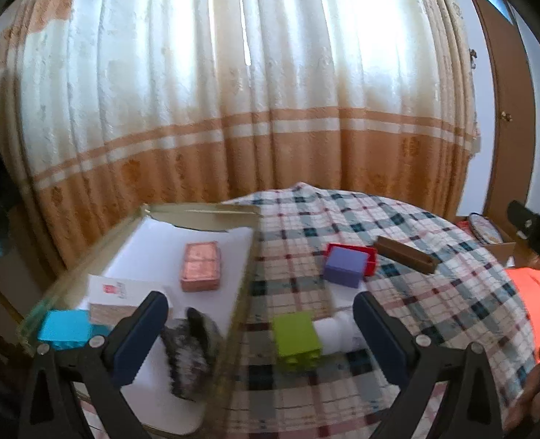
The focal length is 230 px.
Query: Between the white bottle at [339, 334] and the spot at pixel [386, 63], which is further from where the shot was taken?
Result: the spot at pixel [386, 63]
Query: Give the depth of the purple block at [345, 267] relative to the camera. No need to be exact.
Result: ~8 inches
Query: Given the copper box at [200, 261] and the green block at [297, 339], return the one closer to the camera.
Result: the green block
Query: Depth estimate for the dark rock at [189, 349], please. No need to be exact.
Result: ~5 inches
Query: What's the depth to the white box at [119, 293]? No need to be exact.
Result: ~6 inches
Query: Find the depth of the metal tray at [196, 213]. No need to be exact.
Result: ~13 inches
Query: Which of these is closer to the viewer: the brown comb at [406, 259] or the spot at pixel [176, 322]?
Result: the spot at pixel [176, 322]
